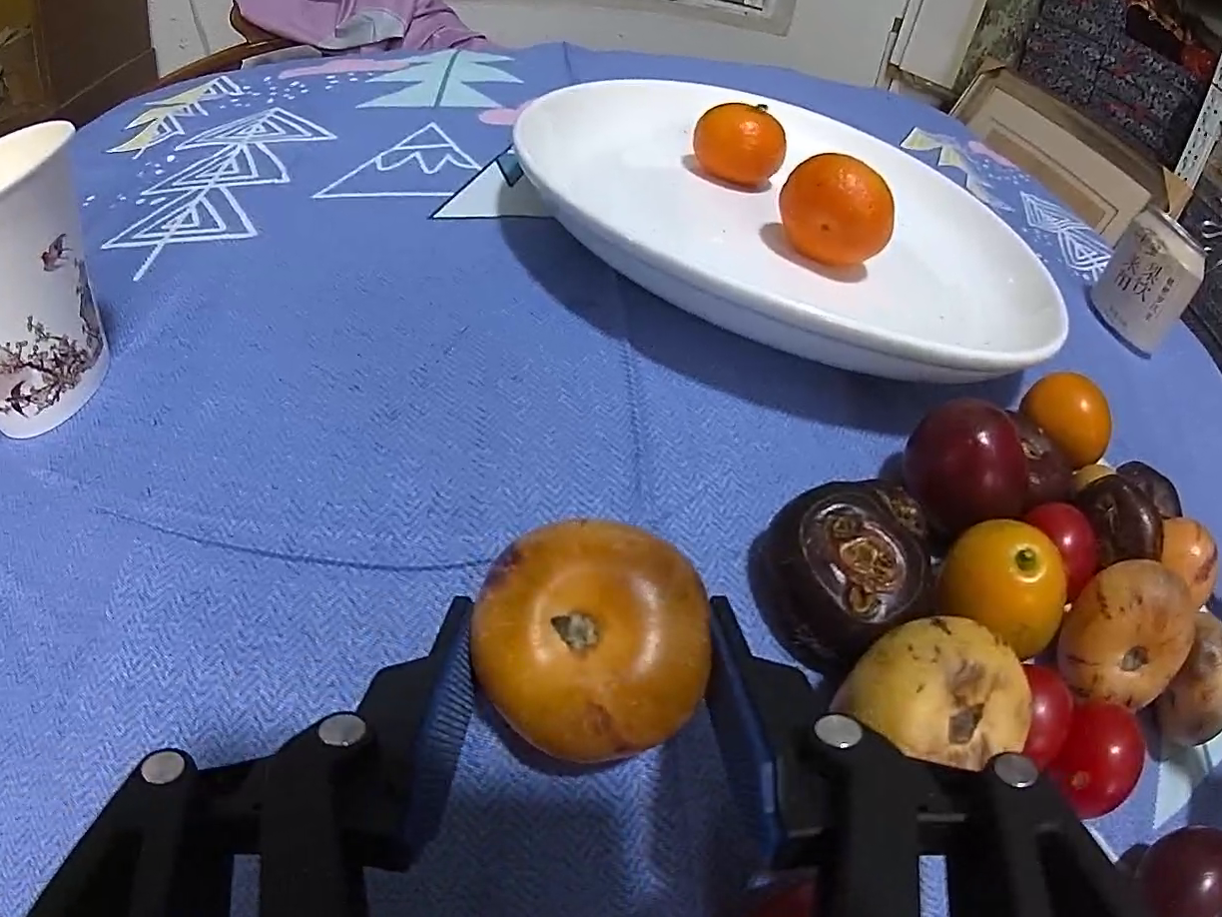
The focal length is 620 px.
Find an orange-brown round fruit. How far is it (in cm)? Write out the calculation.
Position in the image: (588, 628)
Opposite edges: (470, 641), (710, 641)
Size in the image = 710 - 470 = 240 px
Actual size ~ 4.1 cm
Depth = focal length * actual size / size in the image = 620 * 4.1 / 240 = 10.6 cm
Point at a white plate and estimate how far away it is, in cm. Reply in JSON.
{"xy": [954, 304], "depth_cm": 23.7}
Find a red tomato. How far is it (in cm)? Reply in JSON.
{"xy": [1059, 520], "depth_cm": 13.6}
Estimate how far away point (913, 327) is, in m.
0.216
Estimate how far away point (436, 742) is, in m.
0.083
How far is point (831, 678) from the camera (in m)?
0.128
